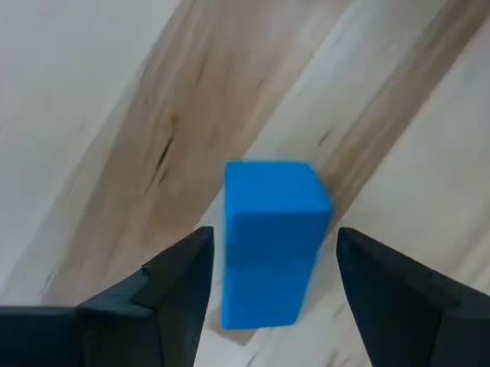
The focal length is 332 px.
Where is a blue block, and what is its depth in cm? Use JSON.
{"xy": [271, 240], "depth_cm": 10.1}
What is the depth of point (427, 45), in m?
0.116
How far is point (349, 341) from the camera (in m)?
0.140
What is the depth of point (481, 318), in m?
0.052
